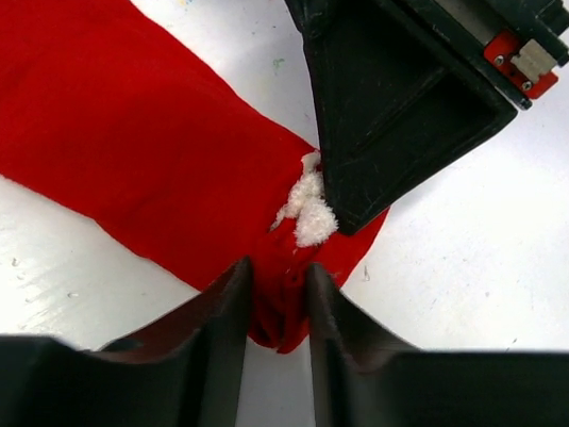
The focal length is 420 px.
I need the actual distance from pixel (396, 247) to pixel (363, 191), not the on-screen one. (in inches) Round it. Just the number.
2

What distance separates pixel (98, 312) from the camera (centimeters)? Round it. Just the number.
14

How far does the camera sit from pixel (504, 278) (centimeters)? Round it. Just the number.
22

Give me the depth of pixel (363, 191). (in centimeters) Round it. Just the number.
15

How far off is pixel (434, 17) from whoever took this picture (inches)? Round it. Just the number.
4

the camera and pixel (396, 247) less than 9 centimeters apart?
Nope.

